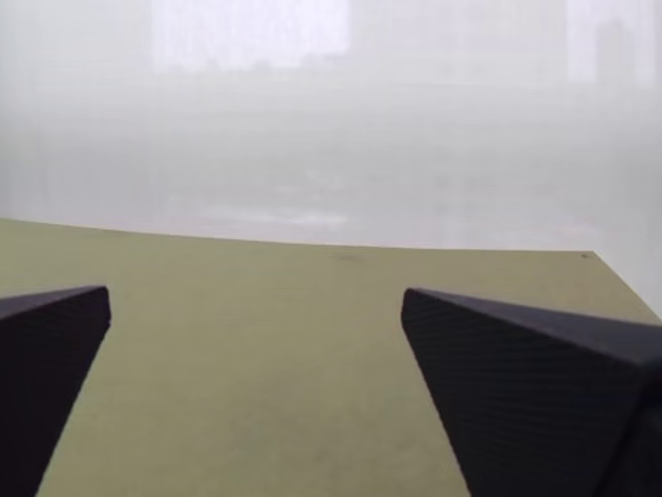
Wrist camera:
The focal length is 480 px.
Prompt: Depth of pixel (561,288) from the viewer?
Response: approximately 452 mm

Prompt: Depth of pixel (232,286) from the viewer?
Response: approximately 462 mm

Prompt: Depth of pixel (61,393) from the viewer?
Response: approximately 80 mm

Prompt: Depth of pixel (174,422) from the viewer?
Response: approximately 274 mm

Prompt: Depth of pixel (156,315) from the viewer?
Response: approximately 397 mm

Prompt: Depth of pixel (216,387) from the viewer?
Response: approximately 312 mm

